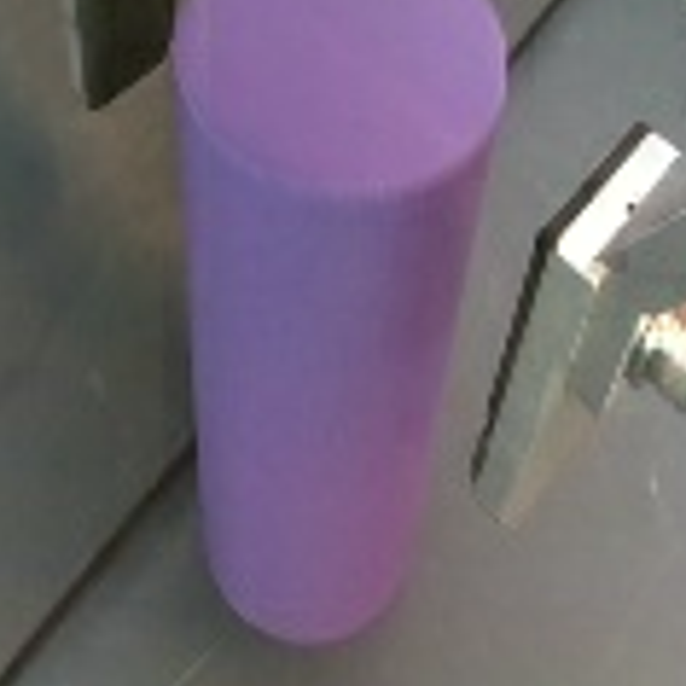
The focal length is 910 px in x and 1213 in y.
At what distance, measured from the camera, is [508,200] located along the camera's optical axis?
27.6cm

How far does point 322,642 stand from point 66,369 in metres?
0.07

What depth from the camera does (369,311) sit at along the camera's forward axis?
13.8 cm

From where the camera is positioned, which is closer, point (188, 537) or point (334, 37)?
point (334, 37)

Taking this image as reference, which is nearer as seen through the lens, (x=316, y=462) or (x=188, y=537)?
(x=316, y=462)

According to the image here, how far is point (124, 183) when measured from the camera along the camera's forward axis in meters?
0.20

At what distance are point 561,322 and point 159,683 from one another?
0.11 meters

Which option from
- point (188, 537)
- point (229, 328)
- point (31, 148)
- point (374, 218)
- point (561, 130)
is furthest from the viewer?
point (561, 130)

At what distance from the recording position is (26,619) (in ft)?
0.60

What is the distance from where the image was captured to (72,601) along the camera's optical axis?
19.9cm

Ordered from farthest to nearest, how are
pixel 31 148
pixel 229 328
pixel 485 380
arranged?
pixel 485 380
pixel 31 148
pixel 229 328

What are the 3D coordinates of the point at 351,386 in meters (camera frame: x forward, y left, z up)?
(0.148, -0.001, -0.005)

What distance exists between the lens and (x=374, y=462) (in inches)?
6.40

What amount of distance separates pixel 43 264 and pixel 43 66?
0.03 meters

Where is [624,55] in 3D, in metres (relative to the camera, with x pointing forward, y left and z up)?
(0.315, -0.092, 0.070)

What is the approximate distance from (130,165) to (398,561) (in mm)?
89

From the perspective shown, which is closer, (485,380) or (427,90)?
(427,90)

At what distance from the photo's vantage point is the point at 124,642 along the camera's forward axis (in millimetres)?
195

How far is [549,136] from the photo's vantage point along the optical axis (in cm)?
29.1

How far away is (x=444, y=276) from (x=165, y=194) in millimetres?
90

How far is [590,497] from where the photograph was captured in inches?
8.91

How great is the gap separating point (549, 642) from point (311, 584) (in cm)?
5.8

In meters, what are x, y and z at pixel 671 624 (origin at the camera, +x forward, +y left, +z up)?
(0.211, -0.074, -0.048)
